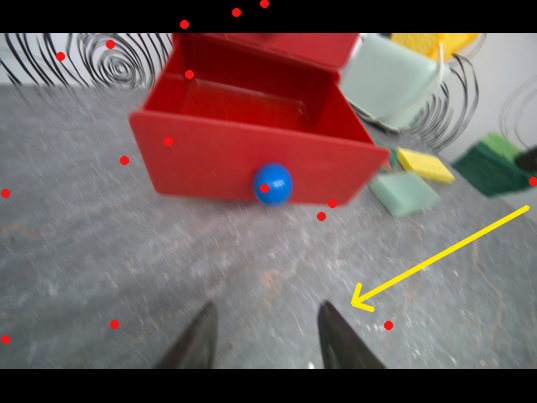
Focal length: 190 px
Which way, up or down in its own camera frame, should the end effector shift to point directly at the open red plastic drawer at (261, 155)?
Up
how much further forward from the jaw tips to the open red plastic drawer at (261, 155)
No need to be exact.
~0.07 m
